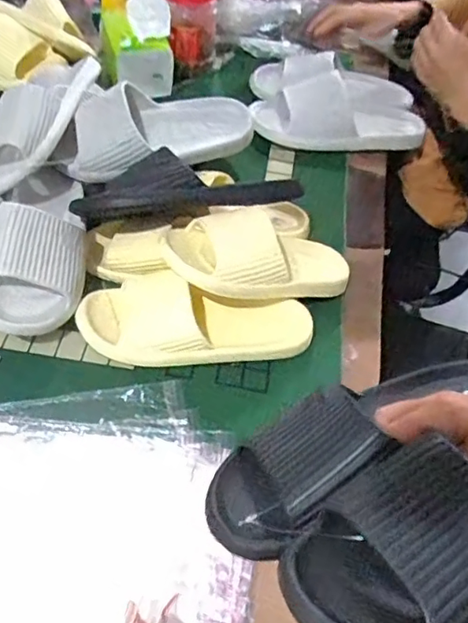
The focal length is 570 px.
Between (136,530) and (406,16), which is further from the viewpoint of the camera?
(406,16)

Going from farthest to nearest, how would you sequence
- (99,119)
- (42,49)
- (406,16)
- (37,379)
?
(406,16)
(42,49)
(99,119)
(37,379)

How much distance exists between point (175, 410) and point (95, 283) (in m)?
0.240

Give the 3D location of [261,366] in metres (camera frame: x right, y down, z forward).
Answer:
(0.031, 0.064, 0.653)

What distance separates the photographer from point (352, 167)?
0.953 metres

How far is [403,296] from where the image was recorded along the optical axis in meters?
1.154

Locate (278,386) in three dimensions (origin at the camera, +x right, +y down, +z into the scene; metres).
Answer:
(0.050, 0.086, 0.645)

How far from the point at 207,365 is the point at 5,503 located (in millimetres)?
254

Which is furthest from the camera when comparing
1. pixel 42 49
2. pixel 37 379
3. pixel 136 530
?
pixel 42 49

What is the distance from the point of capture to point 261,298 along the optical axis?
662mm

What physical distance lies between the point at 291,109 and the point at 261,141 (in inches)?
2.74

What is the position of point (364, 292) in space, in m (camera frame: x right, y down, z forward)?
(0.166, -0.023, 0.744)

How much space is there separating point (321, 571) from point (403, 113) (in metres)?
0.877

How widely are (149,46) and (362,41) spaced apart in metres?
0.450

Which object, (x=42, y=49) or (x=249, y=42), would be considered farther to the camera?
(x=249, y=42)

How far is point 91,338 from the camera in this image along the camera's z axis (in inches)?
24.95

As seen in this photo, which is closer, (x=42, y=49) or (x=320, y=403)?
(x=320, y=403)

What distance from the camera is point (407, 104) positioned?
1037 mm

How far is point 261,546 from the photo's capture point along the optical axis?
1.247 feet

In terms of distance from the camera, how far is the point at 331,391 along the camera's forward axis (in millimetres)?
427

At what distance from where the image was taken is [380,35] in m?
1.132

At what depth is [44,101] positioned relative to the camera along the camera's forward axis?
704 millimetres

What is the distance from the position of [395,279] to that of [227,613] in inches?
31.76
